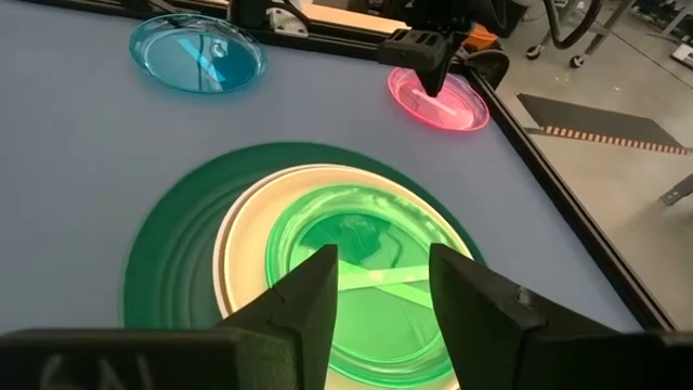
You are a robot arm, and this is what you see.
(1) Let me know the depth of the small translucent blue plate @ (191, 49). In centimeters, please.
Solution: 44.6 centimeters
(2) The gripper should point straight at the small translucent blue plate. How far must it move in each in-plane direction? In centimeters, please.
Solution: left by 21.2 centimeters / up by 7.8 centimeters
